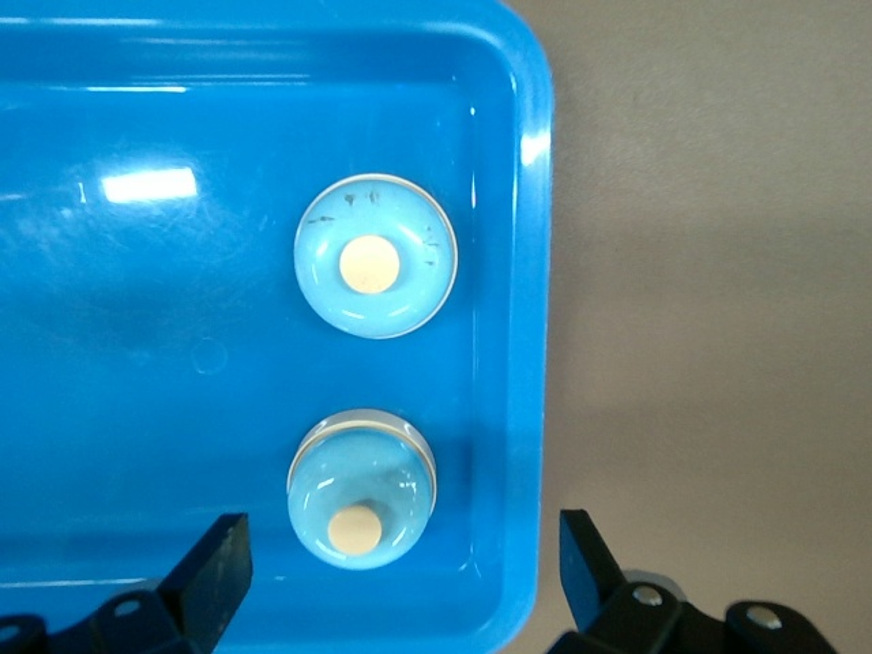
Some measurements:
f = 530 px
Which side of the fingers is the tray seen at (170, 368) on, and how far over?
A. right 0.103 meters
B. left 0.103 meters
B. left 0.103 meters
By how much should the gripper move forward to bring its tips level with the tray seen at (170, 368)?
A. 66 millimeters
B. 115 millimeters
A. 66 millimeters
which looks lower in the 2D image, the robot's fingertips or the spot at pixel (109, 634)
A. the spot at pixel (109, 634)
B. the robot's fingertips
A. the spot at pixel (109, 634)
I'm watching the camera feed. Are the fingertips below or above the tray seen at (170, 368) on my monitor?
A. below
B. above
A. below
